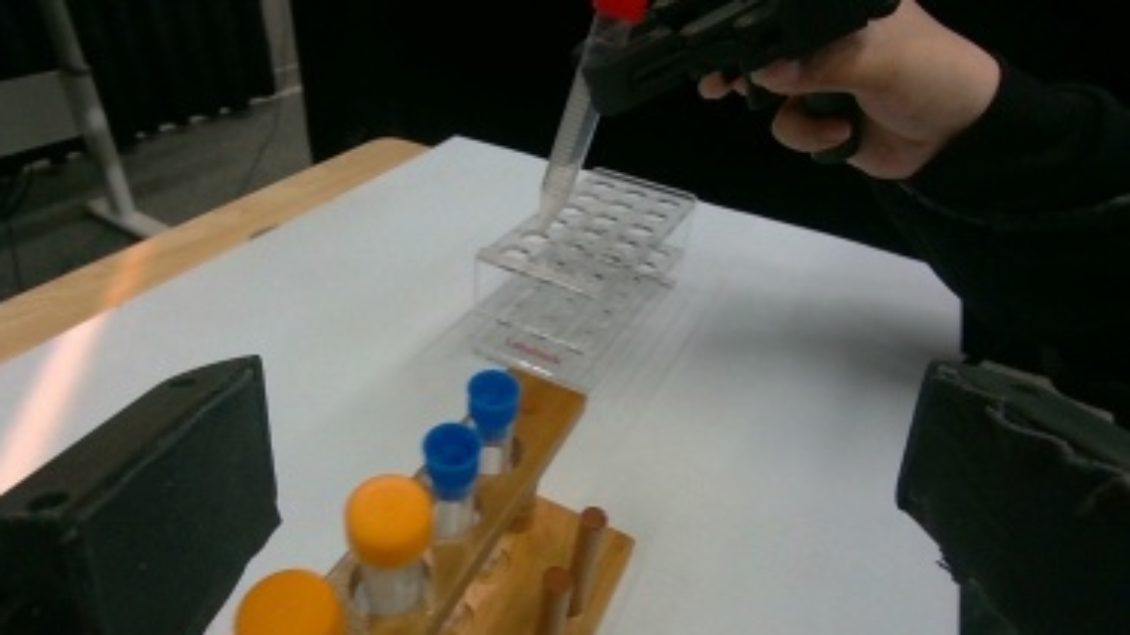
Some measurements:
open gripper how much for the orange-capped tube @ (x=392, y=502)? Report lengths in cm. A rough figure will do.

2

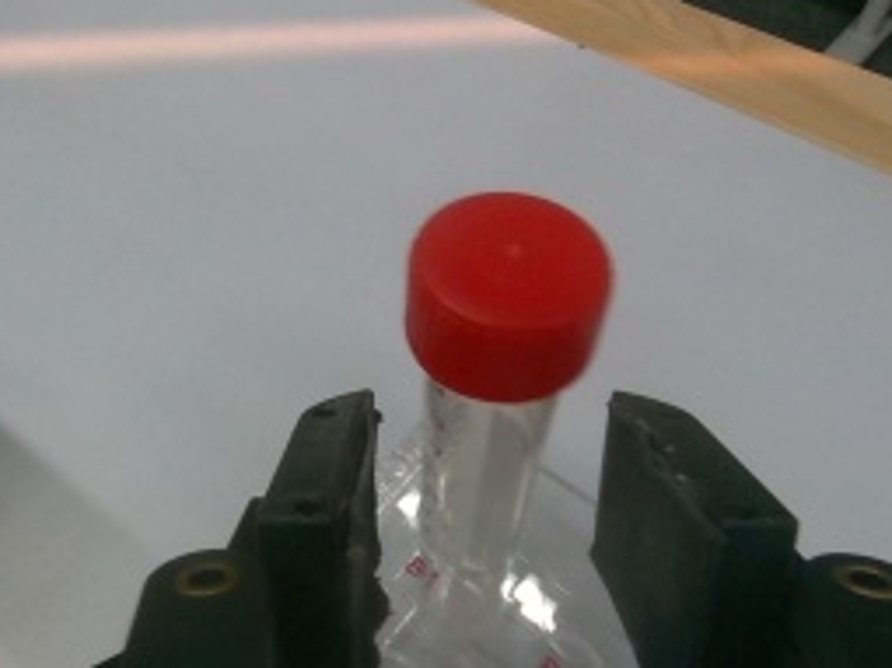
open gripper how much for the red cap? Report lengths in cm. A rough figure will do.

2

